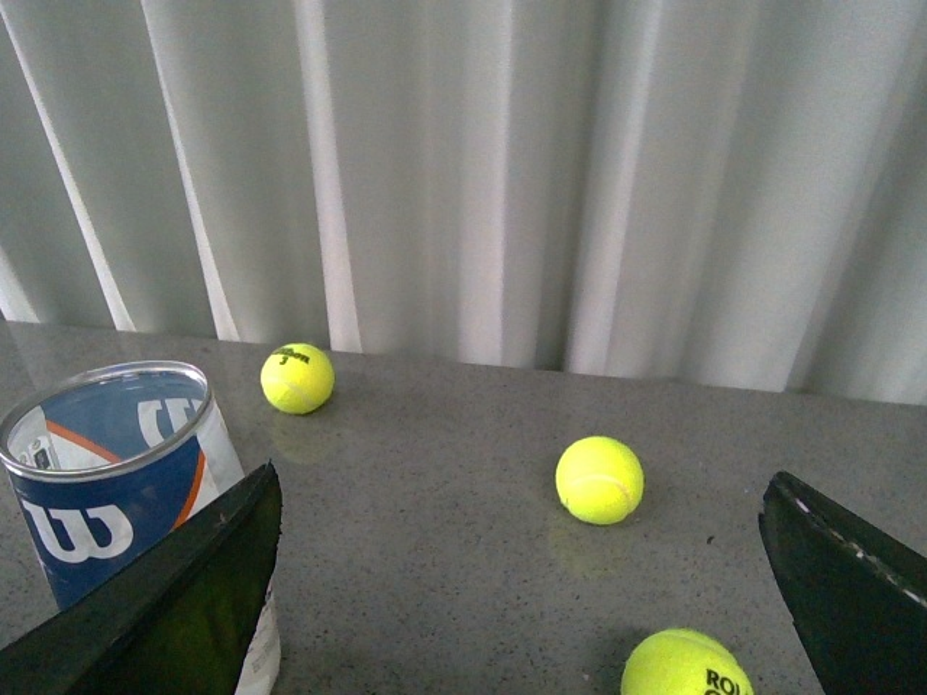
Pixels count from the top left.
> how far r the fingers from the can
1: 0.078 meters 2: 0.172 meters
2
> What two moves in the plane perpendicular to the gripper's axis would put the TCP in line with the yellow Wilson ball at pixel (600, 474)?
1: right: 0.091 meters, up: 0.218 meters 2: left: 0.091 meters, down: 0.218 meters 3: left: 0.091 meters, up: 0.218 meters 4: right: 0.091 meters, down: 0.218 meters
4
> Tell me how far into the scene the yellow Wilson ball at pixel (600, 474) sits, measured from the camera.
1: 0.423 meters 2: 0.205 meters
1
